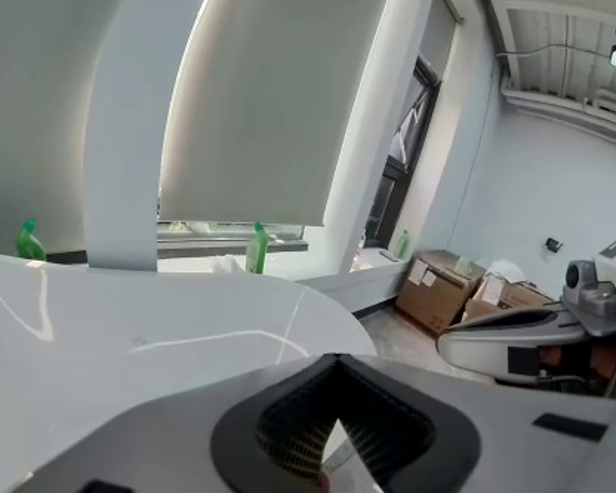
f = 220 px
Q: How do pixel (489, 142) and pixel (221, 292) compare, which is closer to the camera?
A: Pixel (221, 292)
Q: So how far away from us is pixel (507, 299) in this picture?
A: About 1040 mm
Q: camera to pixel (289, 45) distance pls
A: About 673 mm
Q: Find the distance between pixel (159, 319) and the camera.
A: About 584 mm
